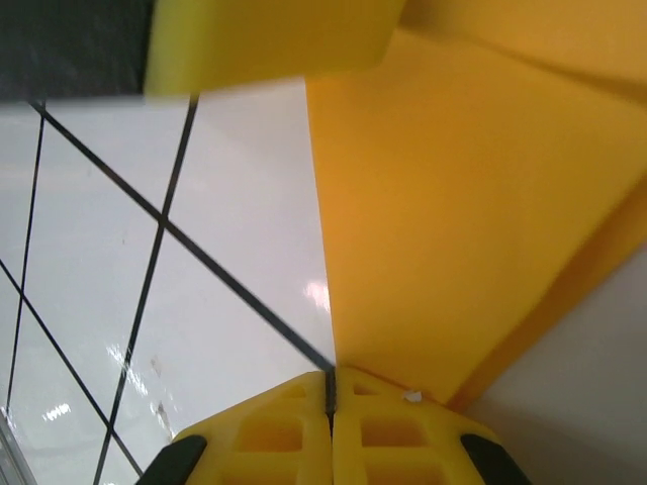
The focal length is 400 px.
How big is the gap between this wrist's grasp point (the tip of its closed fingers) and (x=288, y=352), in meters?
0.018

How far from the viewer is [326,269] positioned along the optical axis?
0.313 feet

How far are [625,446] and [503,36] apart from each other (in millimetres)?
71

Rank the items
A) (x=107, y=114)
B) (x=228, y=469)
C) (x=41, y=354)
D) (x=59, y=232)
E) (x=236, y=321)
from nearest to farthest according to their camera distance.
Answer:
(x=228, y=469) → (x=236, y=321) → (x=107, y=114) → (x=59, y=232) → (x=41, y=354)

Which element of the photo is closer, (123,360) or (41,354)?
(123,360)

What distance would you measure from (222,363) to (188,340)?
17 mm

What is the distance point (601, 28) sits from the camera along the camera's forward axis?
6.0 cm

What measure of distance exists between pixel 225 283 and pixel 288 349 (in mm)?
28

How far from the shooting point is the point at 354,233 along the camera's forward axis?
89 millimetres

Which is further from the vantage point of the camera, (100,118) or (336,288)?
(100,118)

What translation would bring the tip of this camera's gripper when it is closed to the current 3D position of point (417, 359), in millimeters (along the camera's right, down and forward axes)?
(17, -11, -10)

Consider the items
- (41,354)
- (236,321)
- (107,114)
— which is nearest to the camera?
(236,321)

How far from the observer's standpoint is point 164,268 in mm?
134

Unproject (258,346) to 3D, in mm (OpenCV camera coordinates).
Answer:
(-18, 28, 111)

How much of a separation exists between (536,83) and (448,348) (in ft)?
0.164

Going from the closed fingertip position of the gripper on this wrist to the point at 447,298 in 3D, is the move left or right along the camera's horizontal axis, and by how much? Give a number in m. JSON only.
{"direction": "right", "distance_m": 0.022}

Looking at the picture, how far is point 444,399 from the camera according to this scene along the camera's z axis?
8.0cm

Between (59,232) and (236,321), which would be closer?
(236,321)

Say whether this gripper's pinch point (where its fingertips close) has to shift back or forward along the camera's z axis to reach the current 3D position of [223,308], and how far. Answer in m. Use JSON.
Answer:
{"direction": "forward", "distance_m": 0.025}

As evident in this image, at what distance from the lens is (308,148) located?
9.5 cm

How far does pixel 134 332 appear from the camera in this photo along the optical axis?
14.9cm

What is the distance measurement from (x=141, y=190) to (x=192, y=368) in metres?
0.063

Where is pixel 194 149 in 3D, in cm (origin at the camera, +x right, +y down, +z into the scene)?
(-3.8, -2.9, 11.9)

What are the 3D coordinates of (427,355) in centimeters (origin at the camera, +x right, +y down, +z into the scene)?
(2.1, 2.2, 8.1)

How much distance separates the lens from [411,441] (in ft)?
0.228

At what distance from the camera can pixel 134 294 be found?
147 mm

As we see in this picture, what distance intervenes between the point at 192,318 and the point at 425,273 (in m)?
0.080
